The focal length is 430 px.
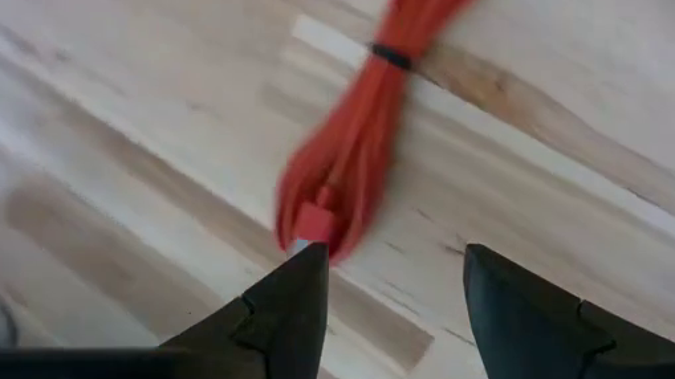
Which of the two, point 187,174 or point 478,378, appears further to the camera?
point 187,174

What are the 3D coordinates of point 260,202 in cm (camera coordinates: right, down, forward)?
(-3.5, 0.6, 19.9)

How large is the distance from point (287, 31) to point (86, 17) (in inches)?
4.36

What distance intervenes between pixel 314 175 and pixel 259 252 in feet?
0.178

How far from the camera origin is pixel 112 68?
21.8 centimetres

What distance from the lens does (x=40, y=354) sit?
1.42 inches

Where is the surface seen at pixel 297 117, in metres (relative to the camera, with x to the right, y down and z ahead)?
(-0.017, -0.031, 0.186)

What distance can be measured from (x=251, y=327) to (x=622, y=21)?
15.0cm

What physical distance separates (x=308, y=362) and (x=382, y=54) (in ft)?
0.373

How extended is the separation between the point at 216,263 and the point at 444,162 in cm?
12.1

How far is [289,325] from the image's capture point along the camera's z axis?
6.7 centimetres

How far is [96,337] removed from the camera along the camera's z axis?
0.837 ft

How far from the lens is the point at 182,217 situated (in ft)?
0.714

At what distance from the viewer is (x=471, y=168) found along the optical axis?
0.162 m

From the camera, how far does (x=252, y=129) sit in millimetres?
195

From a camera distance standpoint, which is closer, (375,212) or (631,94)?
(631,94)

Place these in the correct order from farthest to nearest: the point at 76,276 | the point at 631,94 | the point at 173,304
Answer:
the point at 76,276 > the point at 173,304 > the point at 631,94

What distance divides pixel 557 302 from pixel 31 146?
10.90 inches

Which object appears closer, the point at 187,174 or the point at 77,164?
the point at 187,174

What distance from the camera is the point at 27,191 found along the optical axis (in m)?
0.256

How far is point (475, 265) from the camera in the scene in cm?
9.4

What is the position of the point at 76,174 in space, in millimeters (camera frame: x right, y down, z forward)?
(-141, -8, 239)

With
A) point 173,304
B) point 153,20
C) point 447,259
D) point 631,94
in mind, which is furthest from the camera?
point 173,304
